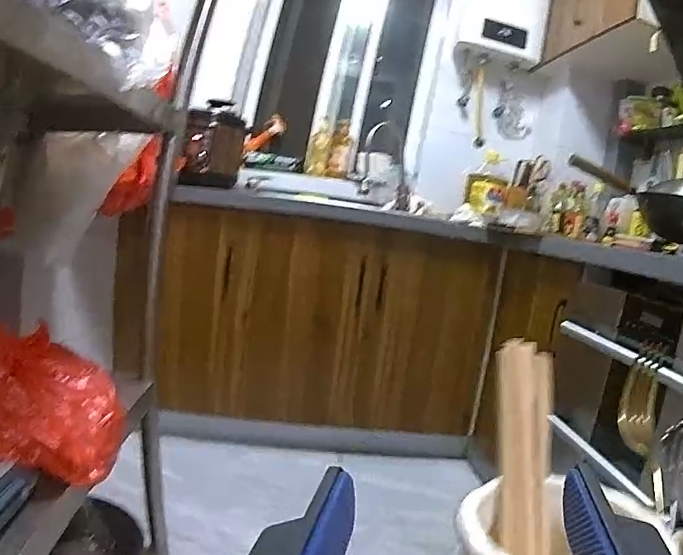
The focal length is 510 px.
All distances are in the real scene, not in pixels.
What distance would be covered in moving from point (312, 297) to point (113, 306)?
64.7 centimetres

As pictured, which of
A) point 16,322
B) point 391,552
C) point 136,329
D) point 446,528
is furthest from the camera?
point 136,329

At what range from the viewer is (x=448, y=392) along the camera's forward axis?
1.617 m

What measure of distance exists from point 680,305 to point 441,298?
2.914 ft

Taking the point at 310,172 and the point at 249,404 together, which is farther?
the point at 310,172

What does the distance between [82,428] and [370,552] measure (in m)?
0.857

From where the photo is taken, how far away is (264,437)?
159.7 centimetres

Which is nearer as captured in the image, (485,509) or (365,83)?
(485,509)

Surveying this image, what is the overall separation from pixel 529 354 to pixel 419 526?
121.0 centimetres

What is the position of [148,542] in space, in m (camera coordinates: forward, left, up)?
(0.849, 0.404, -0.485)

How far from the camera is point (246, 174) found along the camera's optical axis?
200.2 centimetres

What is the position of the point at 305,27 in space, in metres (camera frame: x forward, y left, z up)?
(2.118, 0.213, 1.129)

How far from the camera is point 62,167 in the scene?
77.3 centimetres

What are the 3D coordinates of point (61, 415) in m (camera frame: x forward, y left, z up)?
(0.490, 0.319, -0.134)

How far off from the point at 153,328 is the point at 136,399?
5.02 inches

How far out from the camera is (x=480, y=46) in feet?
6.195

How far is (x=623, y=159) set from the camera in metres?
1.741

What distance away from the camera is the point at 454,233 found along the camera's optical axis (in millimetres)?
1522

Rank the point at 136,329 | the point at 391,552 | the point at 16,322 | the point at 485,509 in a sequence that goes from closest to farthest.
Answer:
the point at 485,509, the point at 16,322, the point at 391,552, the point at 136,329

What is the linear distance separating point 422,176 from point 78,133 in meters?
1.538

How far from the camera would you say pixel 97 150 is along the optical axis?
30.39 inches

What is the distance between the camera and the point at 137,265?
1.506 meters

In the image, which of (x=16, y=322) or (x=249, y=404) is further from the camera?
(x=249, y=404)
